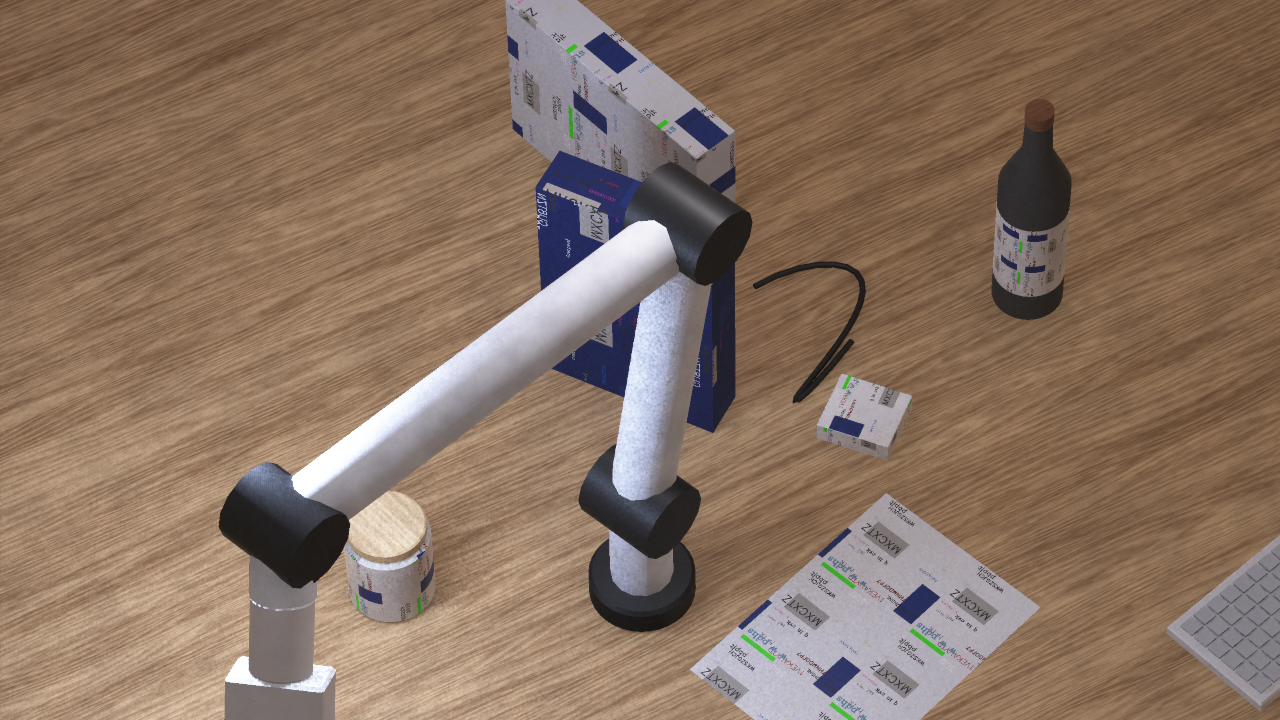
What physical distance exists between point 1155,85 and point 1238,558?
2.073ft

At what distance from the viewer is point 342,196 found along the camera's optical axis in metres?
5.585

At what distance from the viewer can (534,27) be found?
5.449 meters

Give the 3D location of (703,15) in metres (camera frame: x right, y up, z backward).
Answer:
(0.070, 0.382, -5.731)

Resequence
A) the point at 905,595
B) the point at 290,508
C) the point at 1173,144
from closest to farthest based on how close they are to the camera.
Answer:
the point at 290,508 → the point at 905,595 → the point at 1173,144

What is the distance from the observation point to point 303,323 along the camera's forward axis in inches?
215.84

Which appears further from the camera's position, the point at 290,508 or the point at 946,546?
the point at 946,546

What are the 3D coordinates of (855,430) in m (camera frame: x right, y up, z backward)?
(0.223, -0.073, -5.355)

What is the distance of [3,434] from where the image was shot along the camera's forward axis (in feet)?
17.720

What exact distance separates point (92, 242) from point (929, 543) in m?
0.973

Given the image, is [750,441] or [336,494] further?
[750,441]

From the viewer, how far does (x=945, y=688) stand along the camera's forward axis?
519.1 cm

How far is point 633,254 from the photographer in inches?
190.64

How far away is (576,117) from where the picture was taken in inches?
216.33

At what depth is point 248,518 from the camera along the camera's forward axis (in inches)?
187.88

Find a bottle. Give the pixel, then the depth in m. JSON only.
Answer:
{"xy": [1032, 222], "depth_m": 5.337}

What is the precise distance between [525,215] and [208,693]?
0.685 metres

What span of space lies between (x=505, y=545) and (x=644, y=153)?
1.460ft
